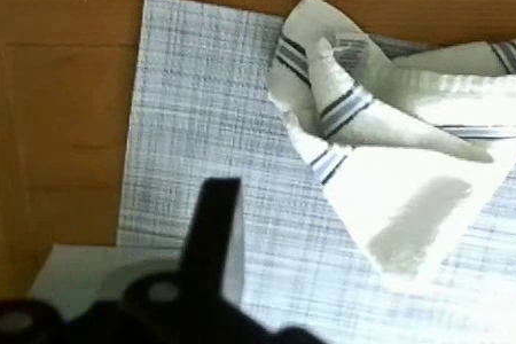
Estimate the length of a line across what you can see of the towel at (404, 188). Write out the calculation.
True span: about 16.0 cm
Opposite edges: (389, 282), (426, 51)
Span in pixels = sqrt((426 - 389)^2 + (282 - 51)^2) = 234 px
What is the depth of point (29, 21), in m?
0.560
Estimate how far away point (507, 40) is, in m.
0.562
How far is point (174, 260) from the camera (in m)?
0.607
